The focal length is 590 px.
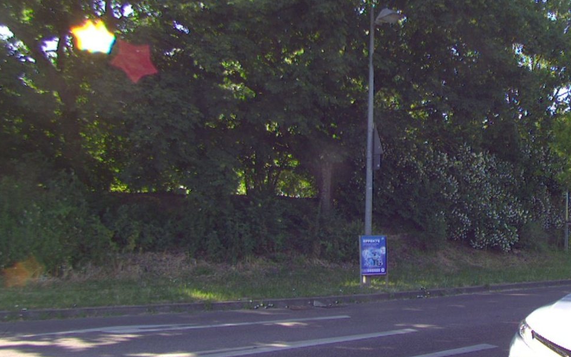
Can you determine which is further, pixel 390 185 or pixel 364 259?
pixel 390 185

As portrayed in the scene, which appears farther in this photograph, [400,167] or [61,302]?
[400,167]

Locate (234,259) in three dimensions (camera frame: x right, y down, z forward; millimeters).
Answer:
(-1187, 1886, 14541)

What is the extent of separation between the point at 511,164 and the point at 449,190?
539 centimetres

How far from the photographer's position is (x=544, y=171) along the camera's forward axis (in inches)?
951

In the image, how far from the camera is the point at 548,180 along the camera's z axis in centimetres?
2403

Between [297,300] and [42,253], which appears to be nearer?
[297,300]

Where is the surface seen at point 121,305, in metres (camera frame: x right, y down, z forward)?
(-2.77, 2.12, 10.62)

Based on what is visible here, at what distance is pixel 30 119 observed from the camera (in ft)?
51.2

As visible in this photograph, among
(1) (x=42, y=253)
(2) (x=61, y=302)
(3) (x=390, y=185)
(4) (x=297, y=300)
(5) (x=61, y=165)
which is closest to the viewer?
(2) (x=61, y=302)

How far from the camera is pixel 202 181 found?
1375 centimetres

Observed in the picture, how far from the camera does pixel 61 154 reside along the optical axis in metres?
16.8

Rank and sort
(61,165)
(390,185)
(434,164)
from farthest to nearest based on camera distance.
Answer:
1. (434,164)
2. (390,185)
3. (61,165)

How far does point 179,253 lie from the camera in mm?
14529

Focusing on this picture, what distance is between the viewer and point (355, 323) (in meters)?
9.06

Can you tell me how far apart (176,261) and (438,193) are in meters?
9.43

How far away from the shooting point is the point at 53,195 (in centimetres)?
1415

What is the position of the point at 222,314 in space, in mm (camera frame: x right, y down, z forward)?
(-1043, 2235, 10180)

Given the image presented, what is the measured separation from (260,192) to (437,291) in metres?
5.93

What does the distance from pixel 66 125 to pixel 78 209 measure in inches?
157

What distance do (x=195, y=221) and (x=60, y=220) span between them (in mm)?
2968

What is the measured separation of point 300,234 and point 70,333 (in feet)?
29.1

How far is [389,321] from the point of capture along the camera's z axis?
9065mm
